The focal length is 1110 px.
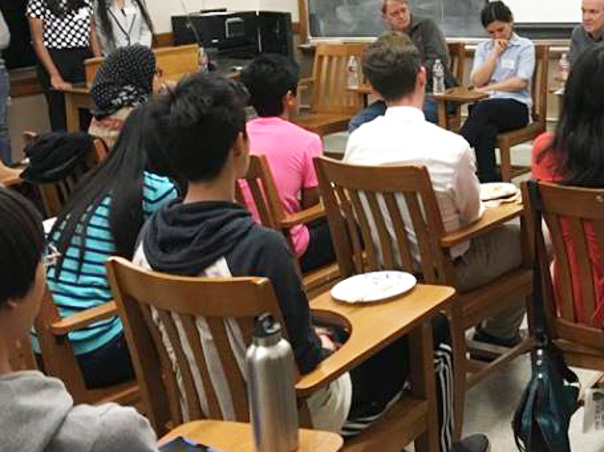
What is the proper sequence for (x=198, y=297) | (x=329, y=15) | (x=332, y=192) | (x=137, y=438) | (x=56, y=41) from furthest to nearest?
(x=329, y=15) > (x=56, y=41) > (x=332, y=192) > (x=198, y=297) > (x=137, y=438)

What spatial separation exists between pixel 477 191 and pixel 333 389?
107 centimetres

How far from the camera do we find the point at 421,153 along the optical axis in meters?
3.15

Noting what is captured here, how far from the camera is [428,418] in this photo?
242 cm

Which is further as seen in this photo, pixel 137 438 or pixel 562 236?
pixel 562 236

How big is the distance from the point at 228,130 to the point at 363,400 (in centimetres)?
64

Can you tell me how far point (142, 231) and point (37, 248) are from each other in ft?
3.51

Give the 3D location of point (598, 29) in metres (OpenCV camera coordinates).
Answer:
(1.51, -1.01, 5.58)

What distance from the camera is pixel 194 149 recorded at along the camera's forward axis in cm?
225

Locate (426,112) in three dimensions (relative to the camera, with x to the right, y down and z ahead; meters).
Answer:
(0.70, -0.64, 6.14)

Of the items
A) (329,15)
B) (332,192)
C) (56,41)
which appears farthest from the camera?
(329,15)

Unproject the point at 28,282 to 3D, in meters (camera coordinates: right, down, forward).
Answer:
(-0.32, 0.07, 1.33)

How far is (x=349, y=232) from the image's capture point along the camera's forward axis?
3.18 m

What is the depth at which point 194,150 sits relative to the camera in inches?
88.5

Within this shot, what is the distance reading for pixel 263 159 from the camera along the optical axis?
330 centimetres

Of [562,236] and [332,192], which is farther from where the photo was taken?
[332,192]

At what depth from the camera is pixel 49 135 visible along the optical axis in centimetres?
392

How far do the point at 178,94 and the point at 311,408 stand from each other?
2.27 ft

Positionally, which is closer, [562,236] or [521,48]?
[562,236]

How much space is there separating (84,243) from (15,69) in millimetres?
5048

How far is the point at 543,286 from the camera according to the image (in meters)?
2.76

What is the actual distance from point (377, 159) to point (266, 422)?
1706mm

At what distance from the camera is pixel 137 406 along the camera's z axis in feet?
8.96
